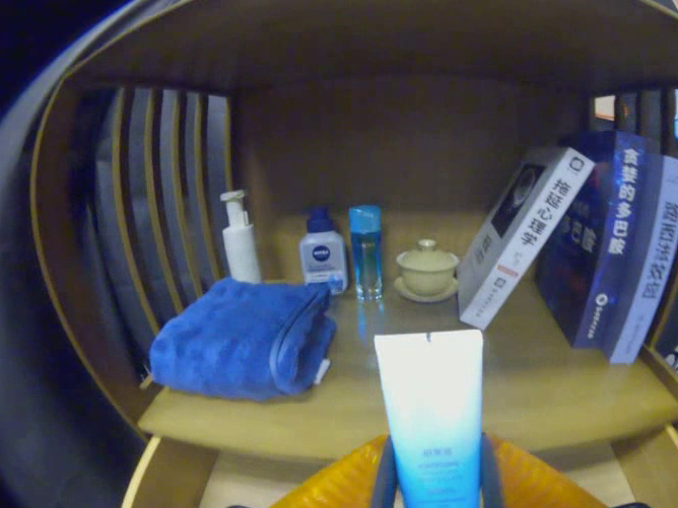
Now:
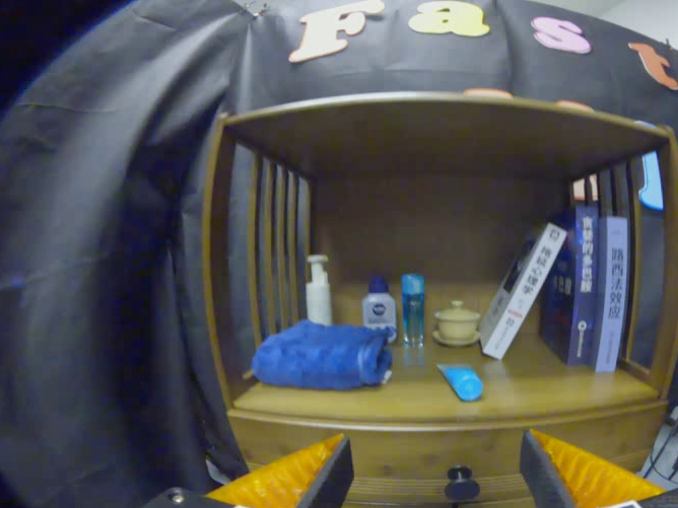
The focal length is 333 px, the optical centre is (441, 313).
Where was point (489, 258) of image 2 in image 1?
[473, 180]
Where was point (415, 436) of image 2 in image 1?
hidden
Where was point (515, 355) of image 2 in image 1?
[502, 322]
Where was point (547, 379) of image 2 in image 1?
[544, 373]
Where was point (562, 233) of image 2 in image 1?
[588, 164]
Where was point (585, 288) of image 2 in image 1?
[614, 248]
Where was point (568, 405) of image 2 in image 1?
[573, 432]
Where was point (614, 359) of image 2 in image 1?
[636, 348]
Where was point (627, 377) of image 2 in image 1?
[648, 377]
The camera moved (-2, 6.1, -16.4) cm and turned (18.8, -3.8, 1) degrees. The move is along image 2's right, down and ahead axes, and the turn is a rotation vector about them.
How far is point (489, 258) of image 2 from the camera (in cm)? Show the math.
Match in image 1: (473, 180)
Lens distortion: too large to triangulate
Depth ≈ 65.4 cm
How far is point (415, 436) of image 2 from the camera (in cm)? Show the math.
Match in image 1: hidden, so can't triangulate
Depth ≈ 31.9 cm
